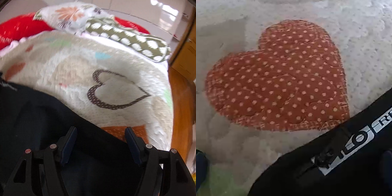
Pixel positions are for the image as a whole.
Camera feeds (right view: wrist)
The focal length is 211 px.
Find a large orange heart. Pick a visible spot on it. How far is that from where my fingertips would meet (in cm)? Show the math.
Where the fingertips would meet: at (293, 144), depth ≈ 13.1 cm
Large orange heart: at (280, 84), depth ≈ 13.0 cm
Ahead = object depth − fingertip depth = 13.0 − 13.1 = -0.1 cm
Right of the fingertips ≈ -0.8 cm
Down from the fingertips ≈ -3.8 cm
Distance = √(ahead² + right² + down²) = √((-0.1)² + (-0.8)² + (-3.8)²) = 3.9 cm
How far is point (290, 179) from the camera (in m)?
0.10
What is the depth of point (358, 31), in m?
0.16
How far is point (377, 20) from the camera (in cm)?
16.7
